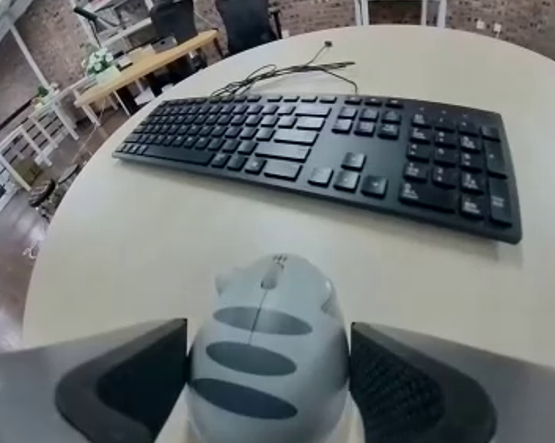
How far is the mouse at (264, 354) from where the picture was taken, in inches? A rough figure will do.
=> 3 inches
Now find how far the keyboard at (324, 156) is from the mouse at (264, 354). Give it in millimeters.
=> 144 millimeters
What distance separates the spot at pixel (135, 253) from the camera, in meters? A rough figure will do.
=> 0.18 meters
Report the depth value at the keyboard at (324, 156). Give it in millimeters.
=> 175 millimeters
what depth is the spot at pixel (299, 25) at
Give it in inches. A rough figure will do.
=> 86 inches
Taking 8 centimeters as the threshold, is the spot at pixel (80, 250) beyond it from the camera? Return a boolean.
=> true
